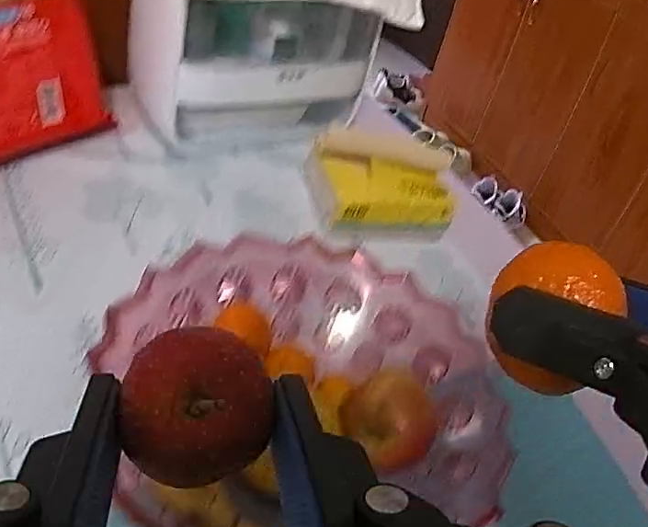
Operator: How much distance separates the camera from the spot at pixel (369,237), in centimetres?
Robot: 56.5 cm.
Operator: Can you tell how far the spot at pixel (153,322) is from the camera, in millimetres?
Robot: 362 mm.
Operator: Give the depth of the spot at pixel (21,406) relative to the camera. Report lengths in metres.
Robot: 0.336 m.
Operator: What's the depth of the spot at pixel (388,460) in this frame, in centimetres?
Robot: 33.6 cm.
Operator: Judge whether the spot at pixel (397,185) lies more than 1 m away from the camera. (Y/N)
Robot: N.
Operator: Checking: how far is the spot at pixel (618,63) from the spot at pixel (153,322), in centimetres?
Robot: 180.6 cm.
